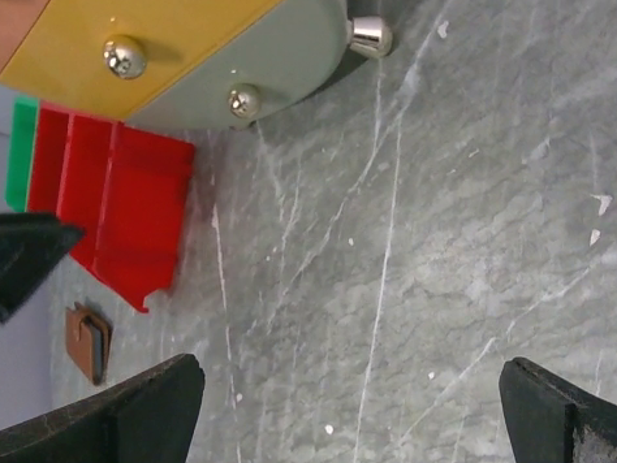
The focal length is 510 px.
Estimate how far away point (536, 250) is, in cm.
25.9
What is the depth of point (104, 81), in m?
0.317
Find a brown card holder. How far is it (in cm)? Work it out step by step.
Location: (87, 330)
Opposite edges: (87, 308), (87, 377)
Apparent size = 377 − 308 = 69 px
Real size ≈ 8.6 cm
Distance = focal length × real size / apparent size = 510 × 8.6 / 69 = 63.6 cm
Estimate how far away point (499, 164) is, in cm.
27.5
